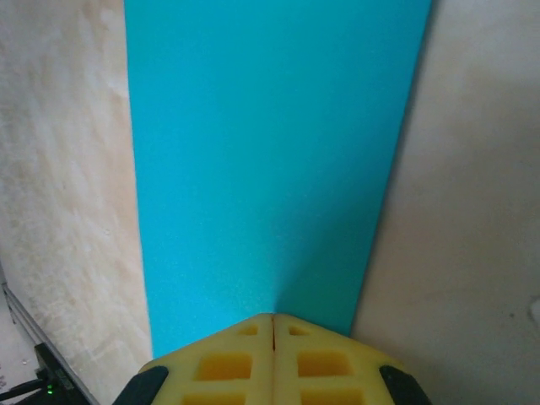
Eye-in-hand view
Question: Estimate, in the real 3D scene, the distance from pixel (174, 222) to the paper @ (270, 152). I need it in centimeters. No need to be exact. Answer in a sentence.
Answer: The distance separating pixel (174, 222) and the paper @ (270, 152) is roughly 6 centimeters.

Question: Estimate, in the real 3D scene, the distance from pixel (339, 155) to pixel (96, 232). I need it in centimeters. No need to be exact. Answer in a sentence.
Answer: The distance separating pixel (339, 155) and pixel (96, 232) is roughly 16 centimeters.

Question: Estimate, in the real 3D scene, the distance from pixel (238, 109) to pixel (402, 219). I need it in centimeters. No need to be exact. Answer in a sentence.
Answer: The distance separating pixel (238, 109) and pixel (402, 219) is roughly 5 centimeters.

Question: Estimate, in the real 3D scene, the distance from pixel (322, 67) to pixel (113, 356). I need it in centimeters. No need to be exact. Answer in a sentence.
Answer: The distance separating pixel (322, 67) and pixel (113, 356) is roughly 23 centimeters.

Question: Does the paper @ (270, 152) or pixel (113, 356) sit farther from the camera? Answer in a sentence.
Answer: Given the paper @ (270, 152) and pixel (113, 356), the farther one from the lens is pixel (113, 356).

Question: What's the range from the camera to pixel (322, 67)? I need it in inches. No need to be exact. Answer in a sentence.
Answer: From the viewpoint of this photo, pixel (322, 67) is 3 inches away.

